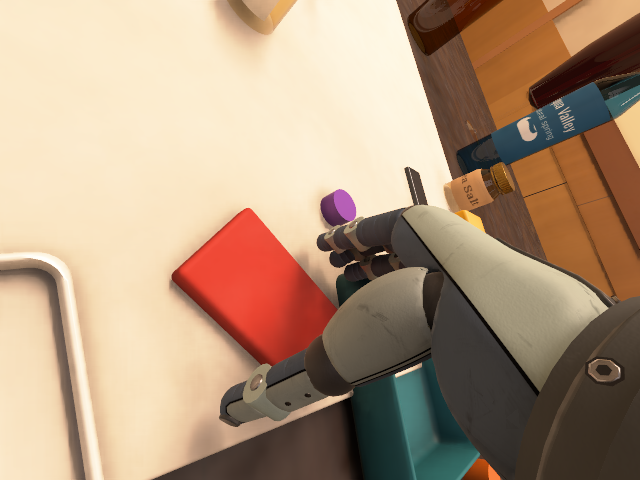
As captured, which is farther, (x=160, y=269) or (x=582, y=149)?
(x=582, y=149)

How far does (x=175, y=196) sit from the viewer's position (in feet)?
0.482

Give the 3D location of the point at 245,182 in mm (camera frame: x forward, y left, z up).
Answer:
(182, 45, 35)

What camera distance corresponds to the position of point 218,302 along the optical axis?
135mm

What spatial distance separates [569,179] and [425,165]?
1807 millimetres

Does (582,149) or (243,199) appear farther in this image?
(582,149)

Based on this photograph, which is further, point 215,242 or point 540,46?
point 540,46

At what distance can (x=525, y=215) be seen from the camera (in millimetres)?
1087

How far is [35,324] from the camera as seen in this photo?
0.323 feet

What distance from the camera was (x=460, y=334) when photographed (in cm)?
6.3

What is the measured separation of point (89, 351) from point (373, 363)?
100 mm

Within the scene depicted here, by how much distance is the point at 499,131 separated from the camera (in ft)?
1.847

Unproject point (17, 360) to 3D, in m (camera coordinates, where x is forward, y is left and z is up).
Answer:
(0.093, 0.094, -0.038)

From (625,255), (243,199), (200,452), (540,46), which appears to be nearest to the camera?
(200,452)

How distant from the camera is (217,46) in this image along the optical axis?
0.201 meters

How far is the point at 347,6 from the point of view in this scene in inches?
16.13

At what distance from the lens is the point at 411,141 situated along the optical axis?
16.65 inches

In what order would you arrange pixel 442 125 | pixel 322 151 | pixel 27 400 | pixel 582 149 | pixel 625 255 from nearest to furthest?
pixel 27 400 < pixel 322 151 < pixel 442 125 < pixel 625 255 < pixel 582 149

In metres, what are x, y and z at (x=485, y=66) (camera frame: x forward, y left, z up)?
(2.104, -1.165, 1.222)

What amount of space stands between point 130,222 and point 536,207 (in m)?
2.183

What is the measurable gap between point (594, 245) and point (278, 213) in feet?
6.725

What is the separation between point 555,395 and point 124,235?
14.4 centimetres

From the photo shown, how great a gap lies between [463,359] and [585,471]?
0.025 metres
